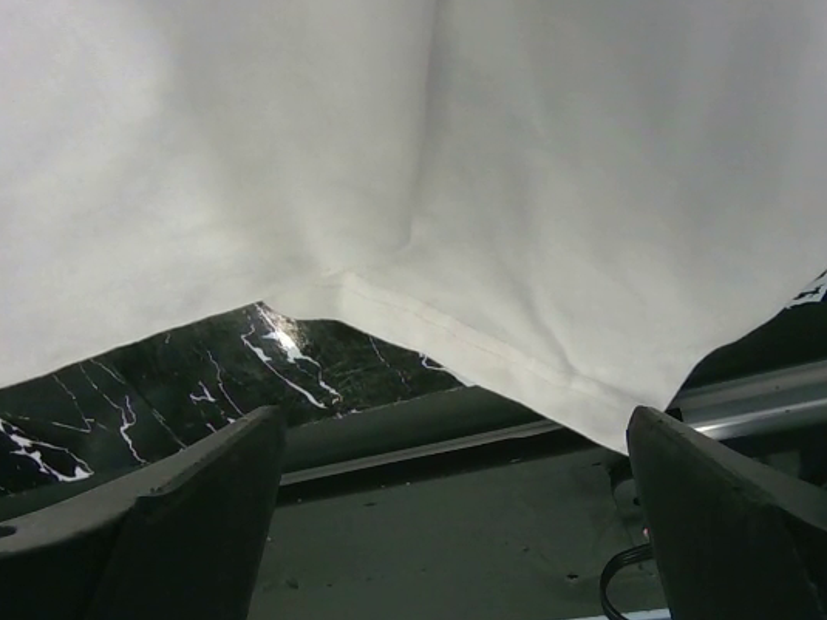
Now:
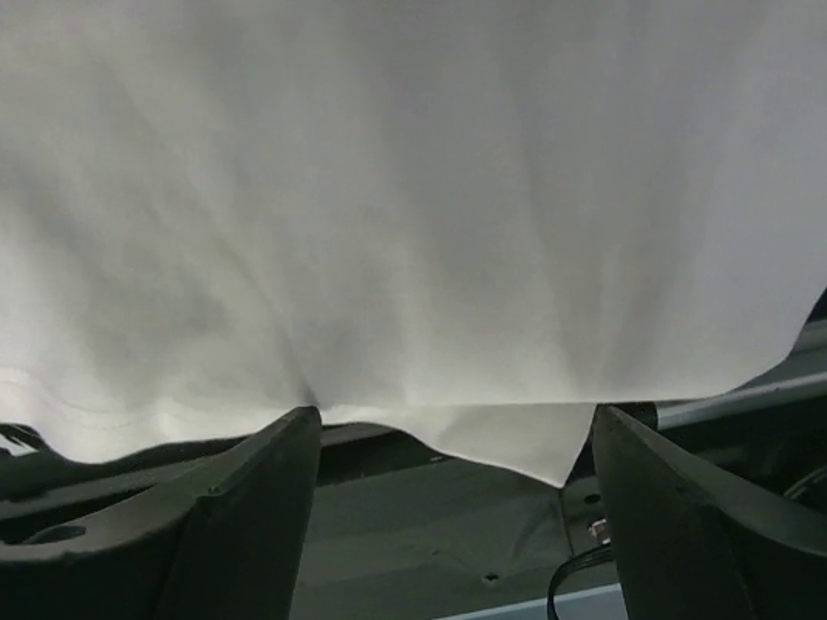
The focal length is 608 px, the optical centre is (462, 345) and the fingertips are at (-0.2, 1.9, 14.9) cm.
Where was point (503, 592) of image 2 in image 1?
[588, 600]
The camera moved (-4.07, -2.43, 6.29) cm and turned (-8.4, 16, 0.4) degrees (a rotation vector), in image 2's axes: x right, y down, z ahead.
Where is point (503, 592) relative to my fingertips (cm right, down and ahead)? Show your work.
In image 1: (588, 600)
Lens distortion: small
Corrected for the turn = (588, 600) rotated by (8.4, -16, -0.4) degrees = (416, 496)
Parallax in y = 496 - 592 = -96 px
Pixels from centre = 496 - 345 = 151 px
Depth = (focal length * move down - pixels from centre * move ahead) / parallax = (608 * (-2.43) - 151 * 6.29) / (-96) = (-1477.44 - 949.79) / (-96) = -2427.23 / (-96) = 25.3 cm
Right of the camera = (x - centre x) * depth / focal length = (503 - 462) * 25.3 / 608 = 1.7 cm
Down from the camera = (y - centre y) * depth / focal length = (592 - 345) * 25.3 / 608 = 10.3 cm
Offset = (right, down, depth) - fingertips = (1.7, 10.3, 25.3) - (-0.2, 1.9, 14.9) = (1.9, 8.4, 10.4) cm
Would closing now pinch that exact spot? no
